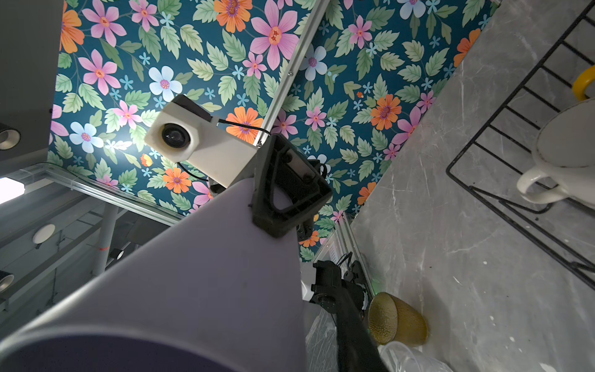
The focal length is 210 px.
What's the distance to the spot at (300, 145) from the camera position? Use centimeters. It's about 69.3 centimeters away.
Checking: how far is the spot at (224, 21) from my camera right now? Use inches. Looks like 21.7 inches.
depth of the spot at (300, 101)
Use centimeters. Around 63.5 centimeters.
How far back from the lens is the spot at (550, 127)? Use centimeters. It's about 20.3 centimeters away.
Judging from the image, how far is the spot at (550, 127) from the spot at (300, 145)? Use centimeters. Close to 55.7 centimeters.
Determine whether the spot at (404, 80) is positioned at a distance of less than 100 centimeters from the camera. yes
